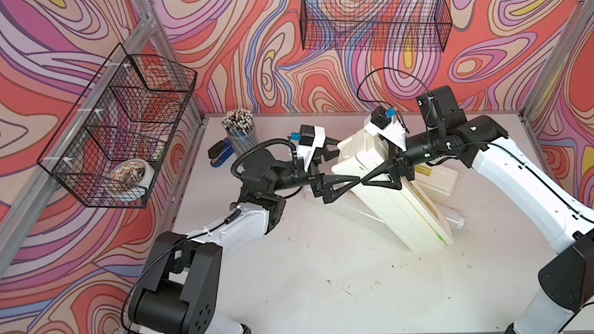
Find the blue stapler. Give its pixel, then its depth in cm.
(218, 151), 106.6 cm
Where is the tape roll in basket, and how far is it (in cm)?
(137, 172), 74.3 cm
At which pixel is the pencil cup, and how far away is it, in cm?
(238, 124), 95.0 cm
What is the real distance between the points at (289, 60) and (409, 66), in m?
0.390
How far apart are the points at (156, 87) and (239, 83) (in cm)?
25.1
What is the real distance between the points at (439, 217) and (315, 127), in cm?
37.1
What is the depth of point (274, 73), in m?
1.138
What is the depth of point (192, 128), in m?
1.245
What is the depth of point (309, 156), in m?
0.666
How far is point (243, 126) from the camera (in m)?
0.951
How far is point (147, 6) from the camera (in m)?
0.915
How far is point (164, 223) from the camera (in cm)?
101.2
